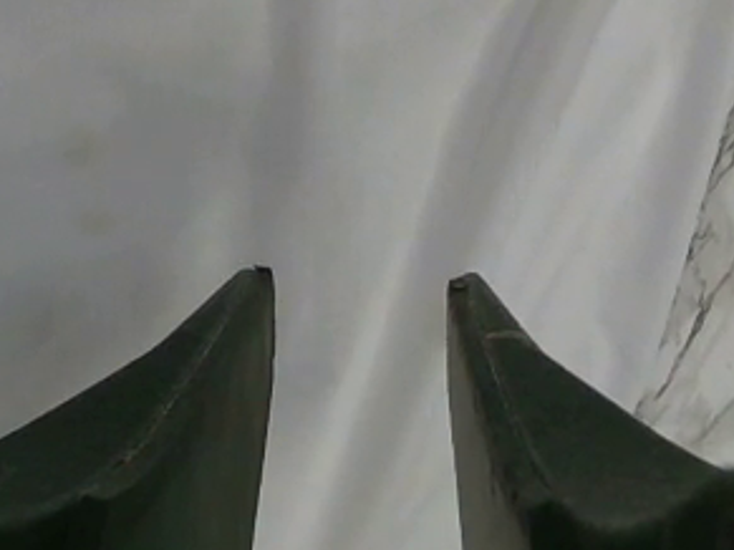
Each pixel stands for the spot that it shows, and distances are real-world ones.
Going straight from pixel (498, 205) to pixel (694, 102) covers 2.6 inches.
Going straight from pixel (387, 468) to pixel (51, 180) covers 4.1 inches.
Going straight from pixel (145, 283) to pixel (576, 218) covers 4.2 inches.
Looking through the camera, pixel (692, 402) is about 11.4 inches away.
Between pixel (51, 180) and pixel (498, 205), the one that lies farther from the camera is pixel (498, 205).
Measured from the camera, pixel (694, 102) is 9.7 inches away.
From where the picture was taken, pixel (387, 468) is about 9.0 inches away.
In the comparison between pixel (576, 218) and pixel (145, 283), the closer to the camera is pixel (145, 283).
